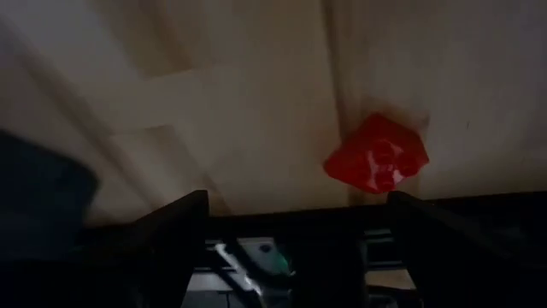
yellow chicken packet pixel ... Not in the image
